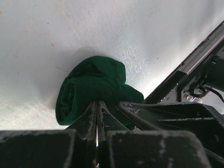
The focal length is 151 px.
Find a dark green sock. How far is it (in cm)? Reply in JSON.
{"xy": [96, 88], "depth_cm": 13.9}
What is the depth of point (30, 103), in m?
0.137
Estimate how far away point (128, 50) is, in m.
0.179
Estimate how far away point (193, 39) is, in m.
0.259
